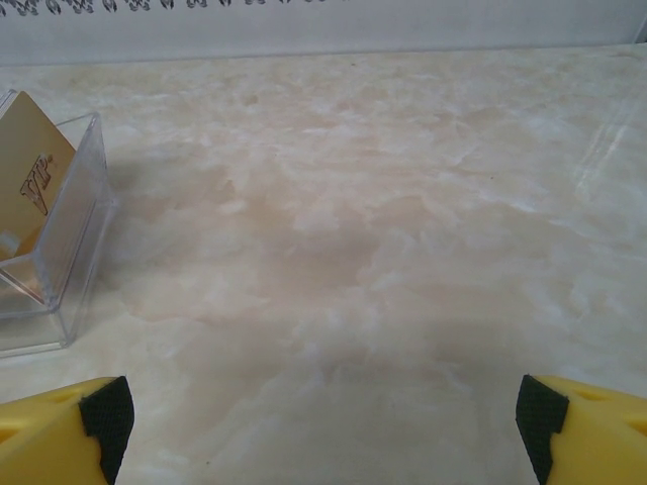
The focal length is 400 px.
From where the camera sits, does the spot at <311, 148> lie nearer than the spot at <225, 472>? Format: JSON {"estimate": false}
Which of the spot at <401, 410> and the spot at <534, 167> is at the greater distance from the camera? Format: JSON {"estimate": "spot at <534, 167>"}
How far from the camera would you say the spot at <217, 56> is, in inches? Format: JSON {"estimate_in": 16.1}
Quick sanity check: the spot at <159, 50> more than 40 in out from the camera? Format: JSON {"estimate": false}
